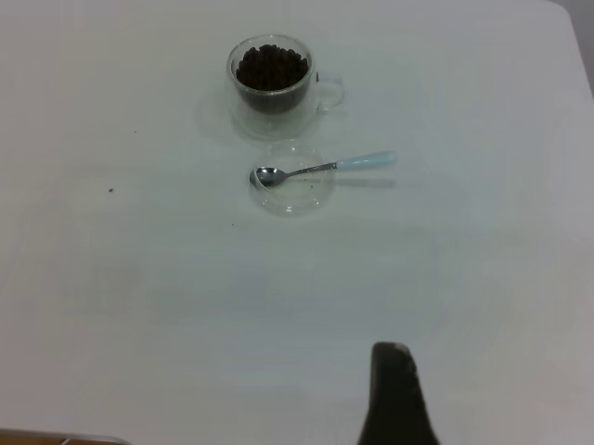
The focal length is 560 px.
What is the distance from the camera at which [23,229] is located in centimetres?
55.2

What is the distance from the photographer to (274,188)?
570 millimetres

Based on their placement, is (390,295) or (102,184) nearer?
(390,295)

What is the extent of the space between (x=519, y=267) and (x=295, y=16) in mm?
409

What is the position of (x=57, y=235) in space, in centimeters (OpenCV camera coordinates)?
(-22.6, 0.7, 54.8)

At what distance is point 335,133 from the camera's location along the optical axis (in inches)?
23.87

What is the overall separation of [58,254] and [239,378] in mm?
214

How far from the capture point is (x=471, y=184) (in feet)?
1.860

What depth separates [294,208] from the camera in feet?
1.829

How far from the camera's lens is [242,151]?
1.957ft

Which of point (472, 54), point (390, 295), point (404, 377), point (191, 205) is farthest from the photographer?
point (472, 54)

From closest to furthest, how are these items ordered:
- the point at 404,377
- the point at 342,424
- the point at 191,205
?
1. the point at 404,377
2. the point at 342,424
3. the point at 191,205

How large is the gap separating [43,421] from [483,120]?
0.509 metres

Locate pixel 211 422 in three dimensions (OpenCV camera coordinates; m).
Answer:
(-0.064, 0.155, 0.452)

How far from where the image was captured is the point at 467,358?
47.4cm

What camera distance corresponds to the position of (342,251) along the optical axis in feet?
1.739

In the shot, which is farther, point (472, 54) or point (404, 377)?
point (472, 54)

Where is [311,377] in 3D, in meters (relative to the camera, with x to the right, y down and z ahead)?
(0.016, 0.124, 0.469)

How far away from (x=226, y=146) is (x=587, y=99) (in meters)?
0.395

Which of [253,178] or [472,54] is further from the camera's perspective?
[472,54]

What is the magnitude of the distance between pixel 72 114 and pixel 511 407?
1.729ft

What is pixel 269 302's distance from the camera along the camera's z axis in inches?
19.87

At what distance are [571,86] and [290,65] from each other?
317mm
